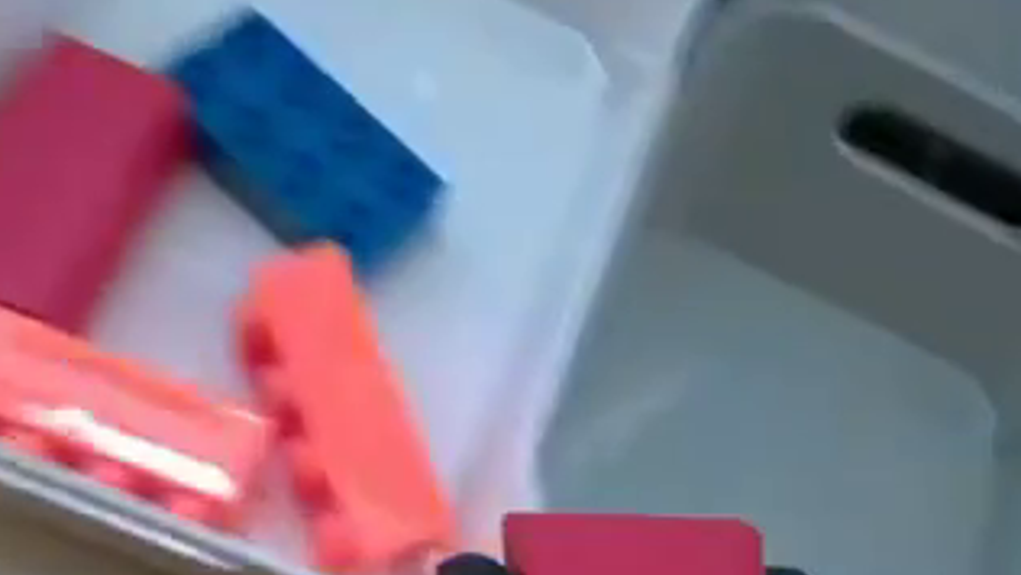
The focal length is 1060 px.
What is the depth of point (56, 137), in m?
0.219
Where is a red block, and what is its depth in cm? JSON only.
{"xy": [33, 201], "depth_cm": 21.4}
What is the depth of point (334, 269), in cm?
22.2
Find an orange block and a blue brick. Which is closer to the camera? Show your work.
Orange block: pixel (75, 405), depth ≈ 19.8 cm
Blue brick: pixel (298, 150), depth ≈ 24.1 cm
Compare the depths: 19.8 < 24.1
Closer to the camera: orange block
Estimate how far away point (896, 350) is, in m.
0.291
